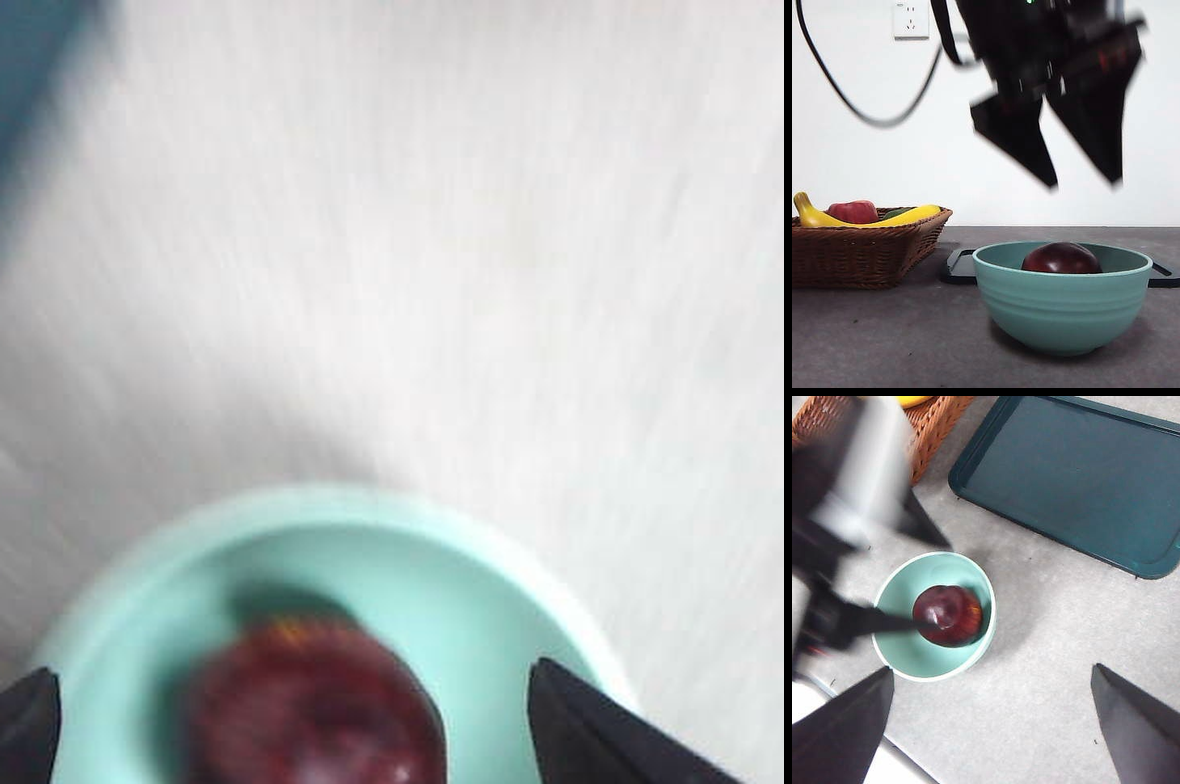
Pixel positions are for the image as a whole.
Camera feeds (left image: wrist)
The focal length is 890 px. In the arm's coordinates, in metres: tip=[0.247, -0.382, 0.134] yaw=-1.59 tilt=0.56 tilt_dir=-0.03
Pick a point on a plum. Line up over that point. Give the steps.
Plum: at (313, 774)
Where the gripper would land: (302, 680)
Offset right in the picture ≈ 0.002 m
Offset up in the picture ≈ -0.017 m
Picture right, in the arm's axes = (cos(yaw), sin(yaw)) = (cos(-1.59), sin(-1.59)) = (-0.019, -1.000)
Picture up, in the arm's axes = (-sin(yaw), cos(yaw)) = (1.000, -0.019)
Move = offset right · picture right + offset up · picture up = 0.002 · (-0.019, -1.000) + (-0.017) · (1.000, -0.019) = (-0.017, -0.002) m
Target = tip + move = (0.247, -0.382) + (-0.017, -0.002) = (0.230, -0.384) m
Length of the move = √((-0.017)² + (-0.002)²) = 0.017 m
Lined up before moving (within 0.02 m)? 0.017 < 0.02, so yes
